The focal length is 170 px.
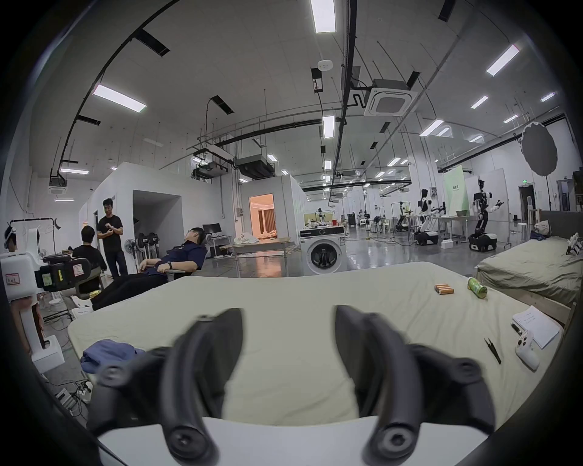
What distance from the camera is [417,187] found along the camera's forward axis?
18.557 feet

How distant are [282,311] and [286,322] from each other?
3.73 inches

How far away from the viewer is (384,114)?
3036mm

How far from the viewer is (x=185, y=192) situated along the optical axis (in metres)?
5.33

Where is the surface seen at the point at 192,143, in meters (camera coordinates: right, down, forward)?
(-4.503, -4.102, 6.363)

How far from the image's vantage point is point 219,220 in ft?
23.09

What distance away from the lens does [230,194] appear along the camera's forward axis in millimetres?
6956

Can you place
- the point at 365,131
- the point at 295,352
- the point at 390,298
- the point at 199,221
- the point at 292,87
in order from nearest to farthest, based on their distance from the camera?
the point at 295,352, the point at 390,298, the point at 292,87, the point at 199,221, the point at 365,131

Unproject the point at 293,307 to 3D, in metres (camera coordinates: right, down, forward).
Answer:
(0.008, 0.327, 0.719)

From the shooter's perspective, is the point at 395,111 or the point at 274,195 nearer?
the point at 395,111

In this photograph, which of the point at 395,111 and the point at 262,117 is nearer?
the point at 395,111

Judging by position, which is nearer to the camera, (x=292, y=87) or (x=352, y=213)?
(x=292, y=87)

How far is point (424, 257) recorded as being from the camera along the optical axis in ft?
9.48

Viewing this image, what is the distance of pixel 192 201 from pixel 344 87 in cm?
590.4

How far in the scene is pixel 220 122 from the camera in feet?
18.44

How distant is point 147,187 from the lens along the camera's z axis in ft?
12.59

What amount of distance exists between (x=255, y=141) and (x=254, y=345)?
8.94 m

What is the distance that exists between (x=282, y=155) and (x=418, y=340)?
391.32 inches

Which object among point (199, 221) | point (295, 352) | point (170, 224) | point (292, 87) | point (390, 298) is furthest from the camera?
point (199, 221)

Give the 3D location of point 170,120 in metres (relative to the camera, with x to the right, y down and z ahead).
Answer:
(-4.602, -4.302, 4.546)

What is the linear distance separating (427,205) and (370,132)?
18.451ft

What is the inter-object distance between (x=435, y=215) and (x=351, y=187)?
5.00 metres

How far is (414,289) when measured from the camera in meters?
0.66
